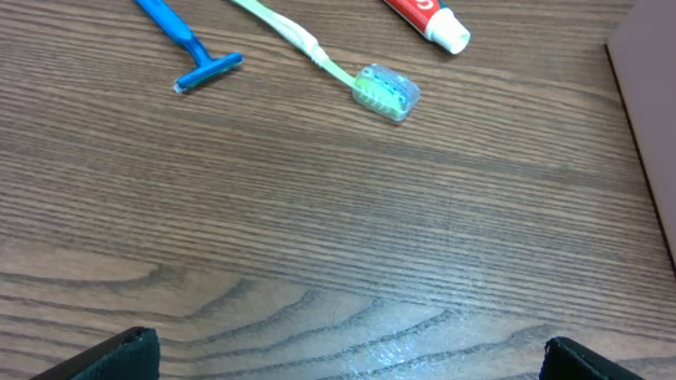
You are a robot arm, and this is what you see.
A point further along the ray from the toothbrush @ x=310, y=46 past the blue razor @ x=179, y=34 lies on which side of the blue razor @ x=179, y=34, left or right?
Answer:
Left
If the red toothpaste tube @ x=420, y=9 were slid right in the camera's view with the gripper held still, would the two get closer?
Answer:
No
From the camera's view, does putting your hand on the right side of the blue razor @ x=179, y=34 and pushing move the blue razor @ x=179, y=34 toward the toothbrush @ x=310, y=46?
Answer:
No
